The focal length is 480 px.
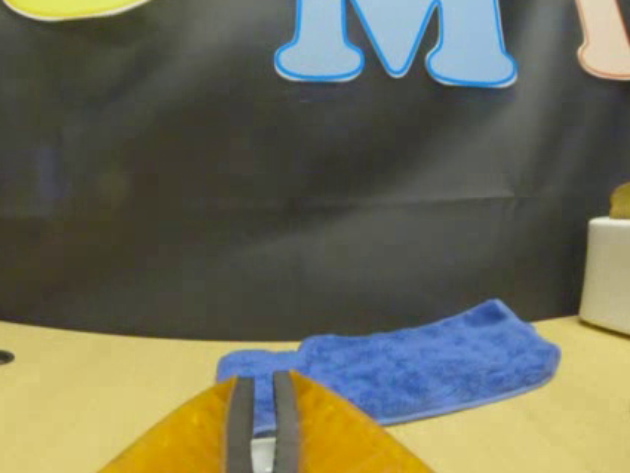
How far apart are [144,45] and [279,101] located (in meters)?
0.198

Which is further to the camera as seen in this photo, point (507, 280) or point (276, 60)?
point (507, 280)

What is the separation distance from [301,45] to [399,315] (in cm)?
43.4

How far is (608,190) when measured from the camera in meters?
0.664

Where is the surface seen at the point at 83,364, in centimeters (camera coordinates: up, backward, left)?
(-18.2, -49.8, 26.7)

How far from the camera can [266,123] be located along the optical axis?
577mm

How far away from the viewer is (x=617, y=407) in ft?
1.173

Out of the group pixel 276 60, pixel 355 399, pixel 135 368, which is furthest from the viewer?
pixel 276 60

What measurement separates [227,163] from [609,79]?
64.9 cm

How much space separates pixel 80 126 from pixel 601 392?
2.320ft

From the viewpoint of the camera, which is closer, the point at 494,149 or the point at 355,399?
the point at 355,399

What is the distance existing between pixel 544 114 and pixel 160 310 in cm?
64.1

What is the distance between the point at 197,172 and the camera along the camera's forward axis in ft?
1.893

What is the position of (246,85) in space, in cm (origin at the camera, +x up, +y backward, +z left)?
(21.7, -56.5, 8.4)

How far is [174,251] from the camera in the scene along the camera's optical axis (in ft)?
1.950

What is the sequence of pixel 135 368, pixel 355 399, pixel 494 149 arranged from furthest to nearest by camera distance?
pixel 494 149 → pixel 135 368 → pixel 355 399

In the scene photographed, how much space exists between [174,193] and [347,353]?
0.307 metres

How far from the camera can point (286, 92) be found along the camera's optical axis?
0.574m

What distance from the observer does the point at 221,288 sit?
2.007 feet

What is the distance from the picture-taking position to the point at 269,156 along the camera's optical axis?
0.586m

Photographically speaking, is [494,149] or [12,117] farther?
[494,149]

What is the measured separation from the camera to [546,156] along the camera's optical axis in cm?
64.2

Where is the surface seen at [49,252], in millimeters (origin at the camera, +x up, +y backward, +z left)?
(-35, -566, 354)
